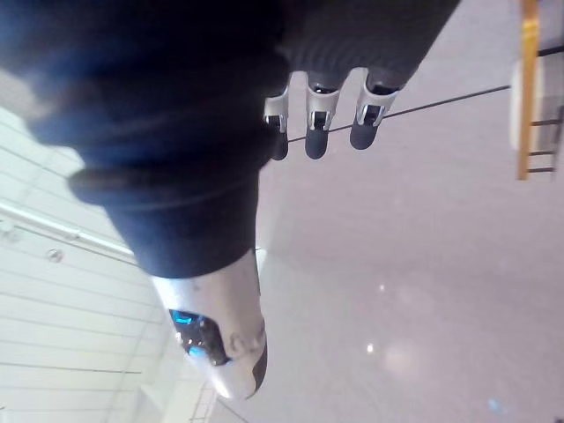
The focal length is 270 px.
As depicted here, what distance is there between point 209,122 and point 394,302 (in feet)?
3.504

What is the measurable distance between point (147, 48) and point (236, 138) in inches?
0.72

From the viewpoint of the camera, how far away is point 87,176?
46mm

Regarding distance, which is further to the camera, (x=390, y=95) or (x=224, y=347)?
(x=390, y=95)

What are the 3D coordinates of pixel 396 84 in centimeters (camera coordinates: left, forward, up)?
(-5.3, 11.6, 6.0)

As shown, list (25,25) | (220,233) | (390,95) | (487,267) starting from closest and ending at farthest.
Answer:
(25,25) → (220,233) → (390,95) → (487,267)

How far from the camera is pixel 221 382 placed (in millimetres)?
71

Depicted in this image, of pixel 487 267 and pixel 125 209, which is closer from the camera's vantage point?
pixel 125 209

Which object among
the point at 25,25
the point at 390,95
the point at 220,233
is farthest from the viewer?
the point at 390,95

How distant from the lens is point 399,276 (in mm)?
969

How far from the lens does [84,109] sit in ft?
0.129

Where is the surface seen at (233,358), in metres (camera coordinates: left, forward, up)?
(0.011, 0.067, -0.035)

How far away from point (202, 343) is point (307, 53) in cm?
7.3

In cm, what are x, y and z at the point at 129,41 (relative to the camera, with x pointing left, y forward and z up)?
(2.0, 3.6, 2.4)

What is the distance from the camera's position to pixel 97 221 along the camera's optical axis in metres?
1.697

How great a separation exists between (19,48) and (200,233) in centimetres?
3.8

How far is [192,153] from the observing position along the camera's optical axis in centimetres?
4.6

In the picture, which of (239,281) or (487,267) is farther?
(487,267)

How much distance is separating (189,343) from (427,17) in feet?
0.316

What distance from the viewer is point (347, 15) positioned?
53 mm

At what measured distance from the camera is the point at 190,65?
0.039m

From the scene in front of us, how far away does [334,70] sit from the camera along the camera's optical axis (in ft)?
0.261

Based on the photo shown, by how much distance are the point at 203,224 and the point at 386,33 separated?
0.204 feet
